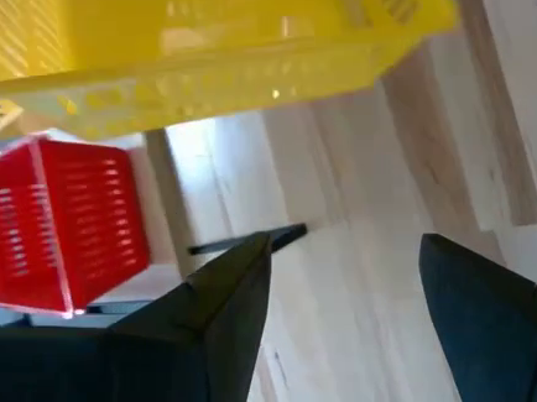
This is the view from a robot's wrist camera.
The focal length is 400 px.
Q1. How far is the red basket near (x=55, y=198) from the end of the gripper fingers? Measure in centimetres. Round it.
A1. 21 centimetres

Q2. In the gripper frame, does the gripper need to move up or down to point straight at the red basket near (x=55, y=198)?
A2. down

